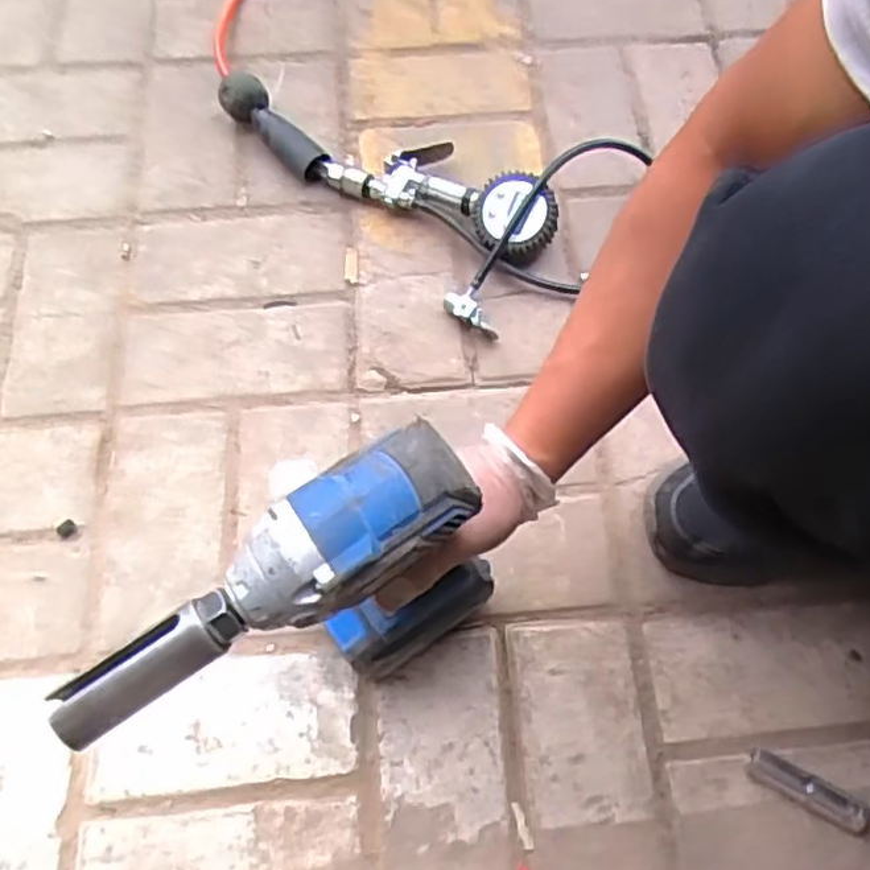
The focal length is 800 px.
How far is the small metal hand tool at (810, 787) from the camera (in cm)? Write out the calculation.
Opposite edges: (749, 757), (869, 827)
Physical size across the view ≈ 9.7 cm
Apparent size = √((869 - 749)² + (827 - 757)²) = 139 px
Distance = focal length · physical size / apparent size = 800 · 9.7 / 139 = 55.8 cm
